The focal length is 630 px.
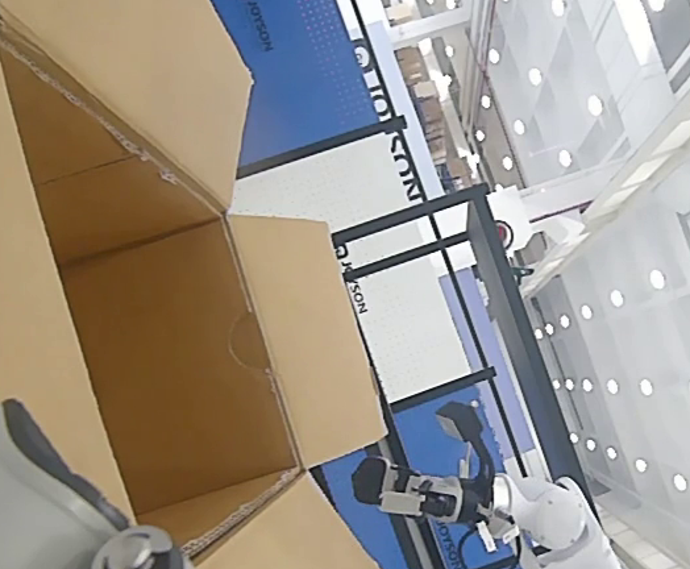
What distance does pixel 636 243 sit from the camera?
688.9 centimetres

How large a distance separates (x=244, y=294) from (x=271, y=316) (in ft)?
0.097

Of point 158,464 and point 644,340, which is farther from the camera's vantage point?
point 644,340

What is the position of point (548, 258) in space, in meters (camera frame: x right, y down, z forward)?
(2.399, -0.340, 7.379)

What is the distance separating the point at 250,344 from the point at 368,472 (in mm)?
262

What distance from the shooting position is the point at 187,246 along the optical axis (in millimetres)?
580

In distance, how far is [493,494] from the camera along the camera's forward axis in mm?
718

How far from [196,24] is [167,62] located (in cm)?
5.4

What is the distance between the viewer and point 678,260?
20.427 feet

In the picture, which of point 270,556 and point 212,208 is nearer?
point 270,556

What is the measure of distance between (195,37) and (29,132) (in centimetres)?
14.2

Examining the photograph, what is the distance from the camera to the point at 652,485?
6757 millimetres

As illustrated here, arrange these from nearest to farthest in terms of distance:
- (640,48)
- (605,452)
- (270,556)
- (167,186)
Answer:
(270,556)
(167,186)
(640,48)
(605,452)

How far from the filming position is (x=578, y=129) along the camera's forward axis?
705.2cm

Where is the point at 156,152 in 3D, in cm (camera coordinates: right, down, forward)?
(-11.3, -7.9, 43.3)

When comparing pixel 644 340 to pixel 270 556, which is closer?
pixel 270 556

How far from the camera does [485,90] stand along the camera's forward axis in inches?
297.10

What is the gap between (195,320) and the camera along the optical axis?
570 mm

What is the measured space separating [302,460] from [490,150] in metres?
7.388

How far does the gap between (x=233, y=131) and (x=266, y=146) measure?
292.0 cm

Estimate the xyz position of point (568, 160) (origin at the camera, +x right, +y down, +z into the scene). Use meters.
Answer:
(2.576, -1.488, 7.273)

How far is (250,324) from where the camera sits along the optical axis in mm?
564

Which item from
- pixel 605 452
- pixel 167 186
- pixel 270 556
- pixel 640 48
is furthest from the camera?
pixel 605 452
